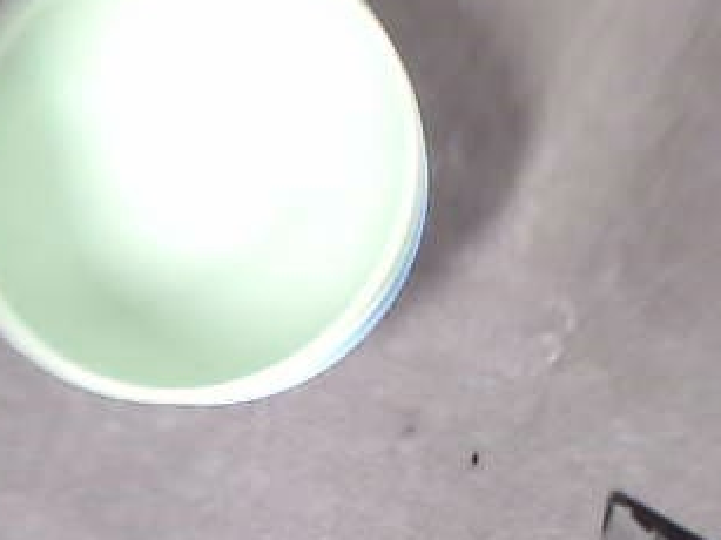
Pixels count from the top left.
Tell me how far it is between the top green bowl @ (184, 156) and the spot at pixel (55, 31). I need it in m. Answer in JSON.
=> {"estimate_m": 0.057}
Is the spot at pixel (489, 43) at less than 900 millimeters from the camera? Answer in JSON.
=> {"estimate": true}
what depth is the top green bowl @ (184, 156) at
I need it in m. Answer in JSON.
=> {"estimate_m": 0.353}
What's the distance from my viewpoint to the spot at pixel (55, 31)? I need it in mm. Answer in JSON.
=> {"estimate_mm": 328}
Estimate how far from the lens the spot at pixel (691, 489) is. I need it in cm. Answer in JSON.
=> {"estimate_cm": 34.5}
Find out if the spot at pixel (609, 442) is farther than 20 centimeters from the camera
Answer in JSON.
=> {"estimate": true}
